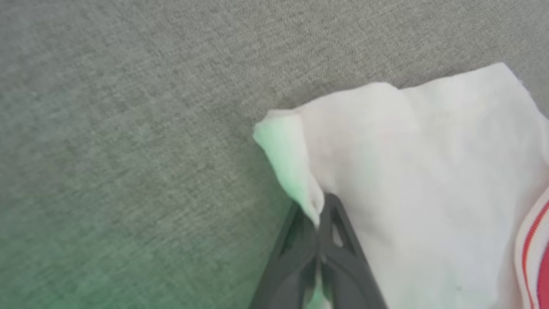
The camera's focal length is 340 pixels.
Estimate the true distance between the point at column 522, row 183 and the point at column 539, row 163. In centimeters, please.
1.7 centimeters
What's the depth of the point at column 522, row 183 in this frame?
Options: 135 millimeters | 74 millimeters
135 millimeters
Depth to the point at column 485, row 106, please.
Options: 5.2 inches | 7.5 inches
5.2 inches
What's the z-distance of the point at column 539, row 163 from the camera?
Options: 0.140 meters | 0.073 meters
0.140 meters
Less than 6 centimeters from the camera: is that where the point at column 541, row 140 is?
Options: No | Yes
No
